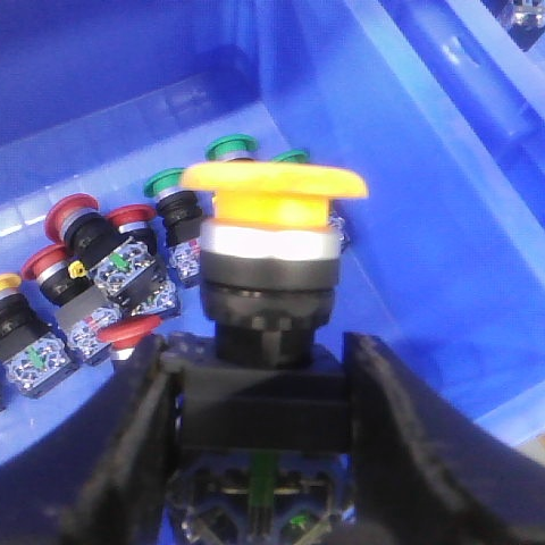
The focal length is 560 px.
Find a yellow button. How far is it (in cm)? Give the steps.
Position in the image: (279, 195)
Edges: (272, 226), (275, 163)
Apparent size = √((275 − 272)² + (226 − 163)²) = 63 px
Physical size ≈ 1.1 cm
Distance = focal length × physical size / apparent size = 560 × 1.1 / 63 = 9.8 cm
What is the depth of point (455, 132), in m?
0.255
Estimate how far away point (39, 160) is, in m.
0.415
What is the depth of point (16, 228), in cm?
39.6
